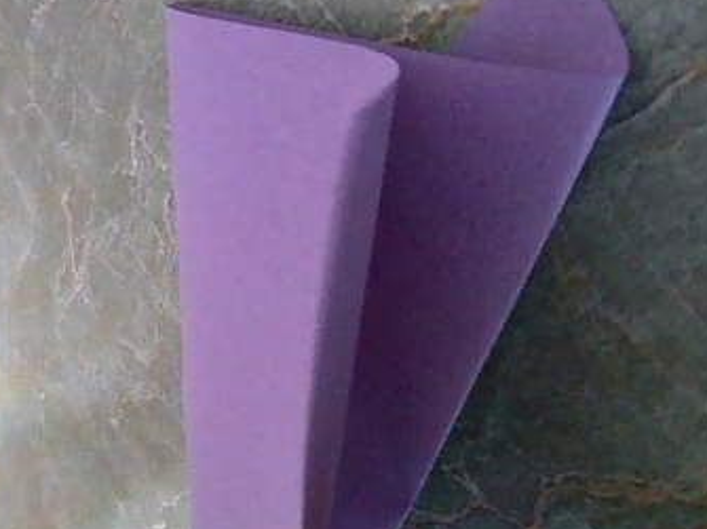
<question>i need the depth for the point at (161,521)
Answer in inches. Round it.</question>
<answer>8 inches</answer>
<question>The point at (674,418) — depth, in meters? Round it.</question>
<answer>0.08 meters</answer>
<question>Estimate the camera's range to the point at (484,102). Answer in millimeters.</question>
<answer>80 millimeters</answer>
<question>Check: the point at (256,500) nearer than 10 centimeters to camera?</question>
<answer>no</answer>
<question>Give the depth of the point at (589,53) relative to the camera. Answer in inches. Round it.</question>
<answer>3 inches</answer>
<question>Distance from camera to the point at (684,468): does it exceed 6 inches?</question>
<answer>no</answer>
